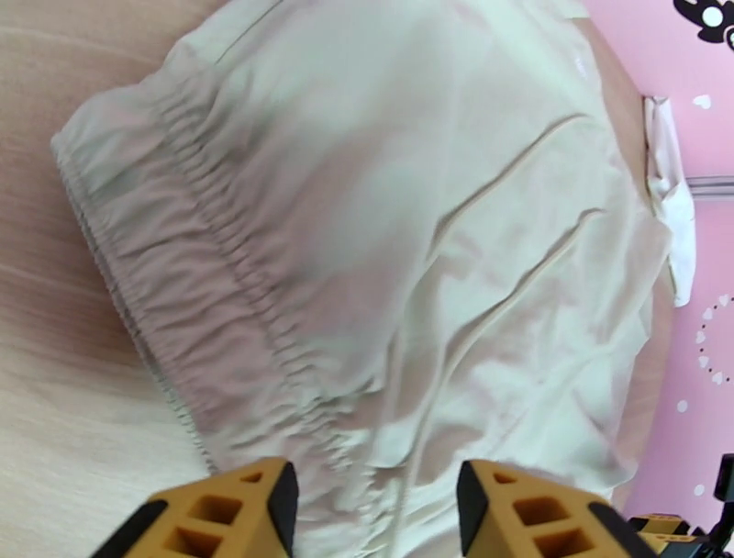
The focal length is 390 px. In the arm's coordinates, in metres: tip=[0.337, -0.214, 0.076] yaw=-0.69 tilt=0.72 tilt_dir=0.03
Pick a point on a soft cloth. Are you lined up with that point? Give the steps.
Soft cloth: pixel (381, 249)
Where the gripper would land if it went straight down: (290, 409)
Error right in the picture ~ 0.037 m
Error up in the picture ~ 0.062 m
Picture right, in the arm's axes = (cos(yaw), sin(yaw)) = (cos(-0.69), sin(-0.69)) = (0.771, -0.637)
Picture up, in the arm's axes = (-sin(yaw), cos(yaw)) = (0.637, 0.771)
Move = error right * picture right + error up * picture up = 0.037 * (0.771, -0.637) + 0.062 * (0.637, 0.771) = (0.068, 0.024) m
Goal = tip + move = (0.337, -0.214) + (0.068, 0.024) = (0.405, -0.190) m
Length of the move = sqrt(0.068**2 + 0.024**2) = 0.072 m
Lined up (within 0.02 m)? 0.072 >= 0.02, so no
